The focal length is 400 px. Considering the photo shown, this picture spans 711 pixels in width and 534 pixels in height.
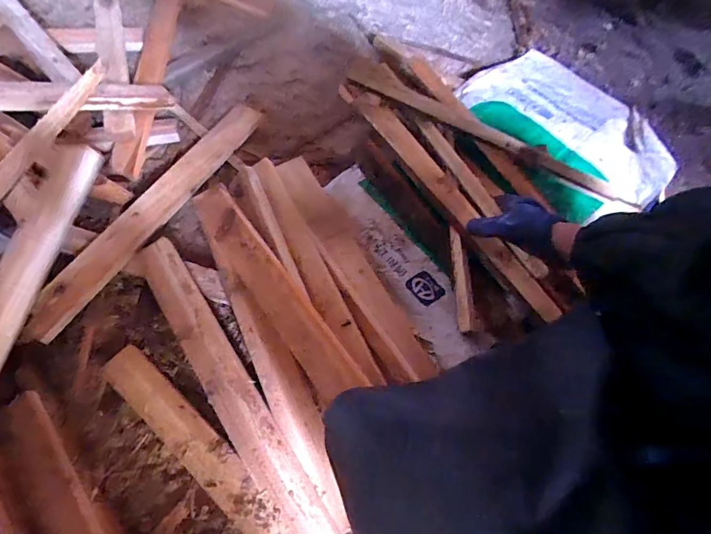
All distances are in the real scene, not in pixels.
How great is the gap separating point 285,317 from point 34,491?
0.362 meters

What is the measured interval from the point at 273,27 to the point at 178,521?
0.889 m

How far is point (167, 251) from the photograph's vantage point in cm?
57.8

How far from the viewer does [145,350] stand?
0.572 m

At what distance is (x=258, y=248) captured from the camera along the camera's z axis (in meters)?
0.536

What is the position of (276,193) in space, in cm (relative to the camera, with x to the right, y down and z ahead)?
(-12.0, -11.2, 60.9)

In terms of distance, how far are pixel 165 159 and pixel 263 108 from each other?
8.01 inches

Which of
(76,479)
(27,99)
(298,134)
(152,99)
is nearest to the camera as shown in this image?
(76,479)

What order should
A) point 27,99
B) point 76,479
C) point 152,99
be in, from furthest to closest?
point 152,99 → point 27,99 → point 76,479

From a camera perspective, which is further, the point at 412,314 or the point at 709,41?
the point at 709,41

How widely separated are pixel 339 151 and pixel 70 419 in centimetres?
57.3

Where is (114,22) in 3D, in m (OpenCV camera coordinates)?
(-0.461, -0.468, 0.768)

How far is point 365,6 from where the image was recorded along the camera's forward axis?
87.4 cm

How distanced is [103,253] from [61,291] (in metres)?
0.073

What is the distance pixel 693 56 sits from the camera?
3.011 ft

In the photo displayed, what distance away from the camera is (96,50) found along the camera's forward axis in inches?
30.00

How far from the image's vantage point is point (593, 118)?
2.497 feet

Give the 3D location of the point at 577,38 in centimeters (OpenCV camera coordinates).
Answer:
(48.9, -50.3, 88.6)

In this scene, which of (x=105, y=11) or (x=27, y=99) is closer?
(x=27, y=99)

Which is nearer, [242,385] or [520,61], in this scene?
[242,385]

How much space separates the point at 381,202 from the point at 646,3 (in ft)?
2.895

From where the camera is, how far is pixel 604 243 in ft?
1.360

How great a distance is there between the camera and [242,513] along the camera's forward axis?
1.563 ft
